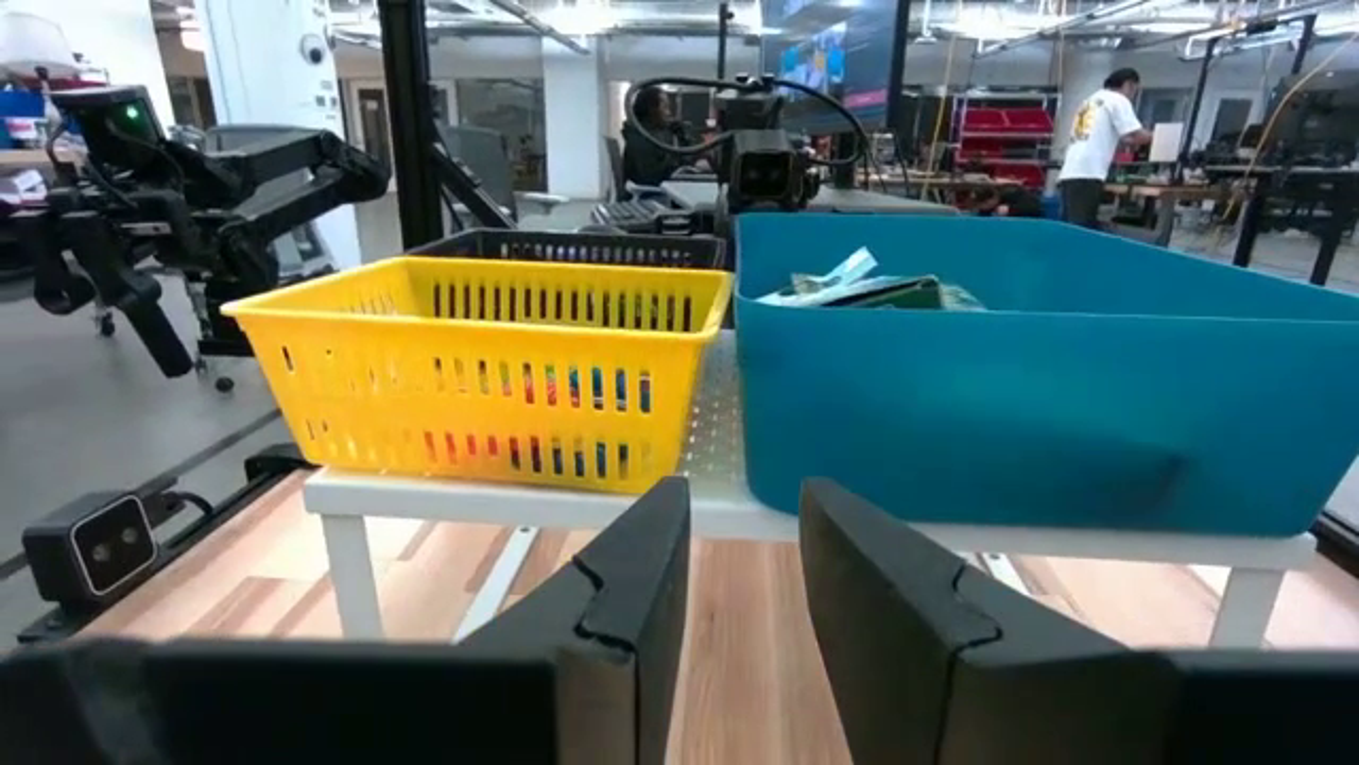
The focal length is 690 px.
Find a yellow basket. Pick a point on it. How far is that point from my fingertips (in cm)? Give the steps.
Where the fingertips would meet: pixel (747, 504), depth: about 10.9 cm
Yellow basket: pixel (493, 370), depth: about 21.0 cm
Ahead = object depth - fingertip depth = 21.0 - 10.9 = 10.1 cm
Right of the fingertips: about -6.7 cm
Down from the fingertips: about -2.3 cm
Total distance = sqrt(ahead^2 + right^2 + down^2) = sqrt(10.1^2 + (-6.7)^2 + (-2.3)^2) = 12.3 cm
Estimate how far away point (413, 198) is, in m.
0.73
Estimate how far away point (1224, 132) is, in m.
3.68
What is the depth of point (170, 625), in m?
0.36
